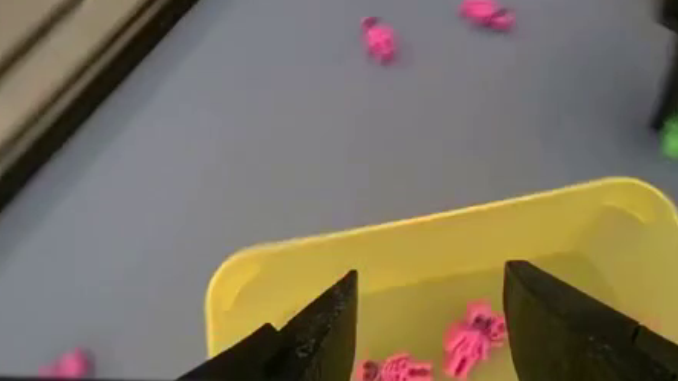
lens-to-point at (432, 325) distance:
23.6 cm
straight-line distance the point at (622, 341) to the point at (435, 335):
17.5 cm
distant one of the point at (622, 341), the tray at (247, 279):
the tray at (247, 279)
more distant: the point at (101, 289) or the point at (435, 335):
the point at (101, 289)
